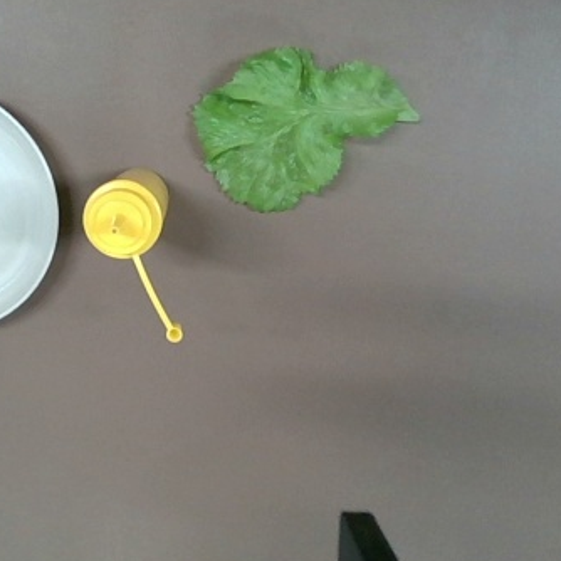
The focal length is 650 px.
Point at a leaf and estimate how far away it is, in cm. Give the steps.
Location: (272, 128)
Edges: (216, 175), (366, 64)
Span in pixels = √((366 − 216)² + (175 − 64)²) = 187 px
True span ≈ 14.2 cm
Depth = focal length × true span ÷ span in pixels = 650 × 14.2 ÷ 187 = 49.4 cm
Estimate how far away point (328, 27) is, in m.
0.495
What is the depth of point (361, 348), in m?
0.558
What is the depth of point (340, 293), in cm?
54.6
